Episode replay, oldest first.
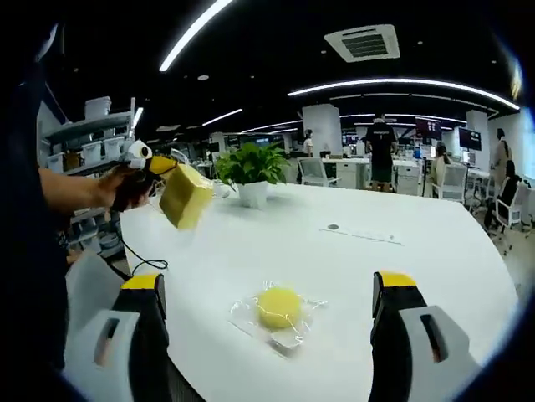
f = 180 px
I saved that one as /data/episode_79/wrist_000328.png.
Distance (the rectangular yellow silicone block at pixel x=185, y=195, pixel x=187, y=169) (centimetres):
5
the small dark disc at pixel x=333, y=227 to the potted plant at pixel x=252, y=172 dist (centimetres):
44
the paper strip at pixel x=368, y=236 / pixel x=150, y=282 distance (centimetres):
57
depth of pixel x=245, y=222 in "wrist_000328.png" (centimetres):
71
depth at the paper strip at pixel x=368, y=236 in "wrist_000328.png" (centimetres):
49
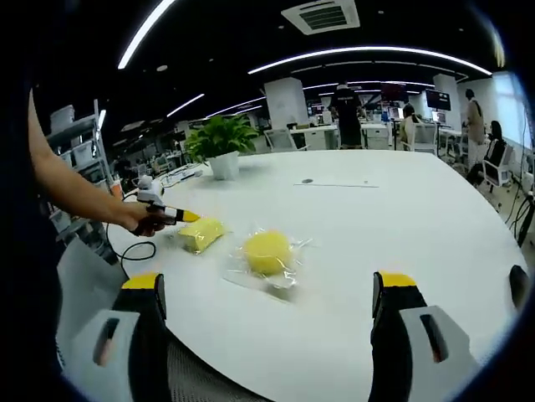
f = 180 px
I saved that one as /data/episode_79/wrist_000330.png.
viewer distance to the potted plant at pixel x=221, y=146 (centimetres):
79
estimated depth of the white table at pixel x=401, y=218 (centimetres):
32
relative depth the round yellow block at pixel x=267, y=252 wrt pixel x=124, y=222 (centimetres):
-5
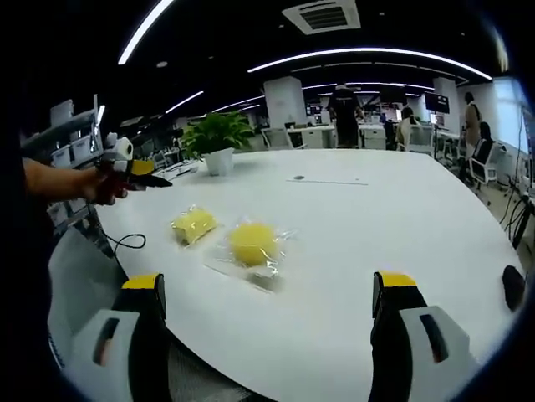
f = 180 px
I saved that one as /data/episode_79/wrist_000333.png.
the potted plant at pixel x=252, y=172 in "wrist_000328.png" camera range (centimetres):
82
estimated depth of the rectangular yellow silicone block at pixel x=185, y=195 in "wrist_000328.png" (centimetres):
22
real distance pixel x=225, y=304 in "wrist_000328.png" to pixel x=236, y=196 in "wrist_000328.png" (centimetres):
87
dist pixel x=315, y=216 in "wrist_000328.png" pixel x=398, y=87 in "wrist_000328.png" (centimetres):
465
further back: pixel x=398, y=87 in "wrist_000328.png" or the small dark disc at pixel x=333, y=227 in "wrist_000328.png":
pixel x=398, y=87 in "wrist_000328.png"
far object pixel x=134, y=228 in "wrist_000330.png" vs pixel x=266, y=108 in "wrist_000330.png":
pixel x=266, y=108 in "wrist_000330.png"
